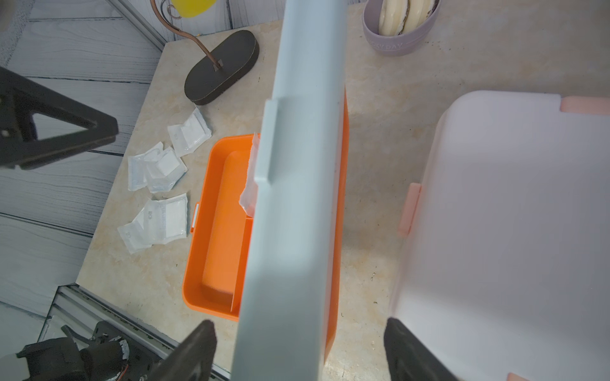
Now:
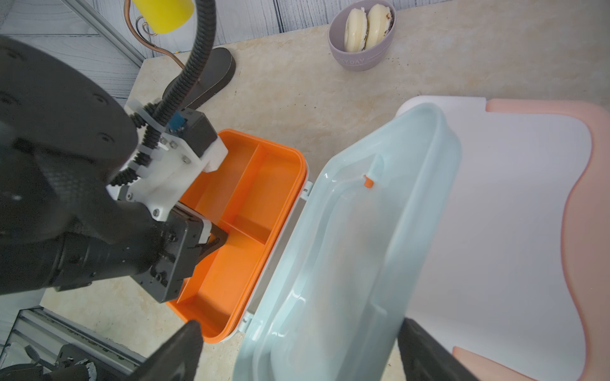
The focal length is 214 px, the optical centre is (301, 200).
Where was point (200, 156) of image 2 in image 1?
moved
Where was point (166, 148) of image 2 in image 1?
moved
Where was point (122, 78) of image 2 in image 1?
[145, 62]
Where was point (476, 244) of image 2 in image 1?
[542, 262]
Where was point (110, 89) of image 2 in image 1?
[133, 74]
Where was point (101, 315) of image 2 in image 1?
[132, 296]
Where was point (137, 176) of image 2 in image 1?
moved
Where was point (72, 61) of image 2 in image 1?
[97, 45]
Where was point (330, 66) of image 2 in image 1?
[361, 50]
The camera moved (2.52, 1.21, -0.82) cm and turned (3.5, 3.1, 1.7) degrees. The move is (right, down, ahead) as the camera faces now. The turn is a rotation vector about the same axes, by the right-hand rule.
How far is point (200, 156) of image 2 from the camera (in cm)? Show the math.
Same point in image 1: it moved, so can't triangulate
Depth ≈ 18.9 cm
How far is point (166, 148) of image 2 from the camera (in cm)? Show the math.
Same point in image 1: it moved, so can't triangulate
Depth ≈ 16.7 cm
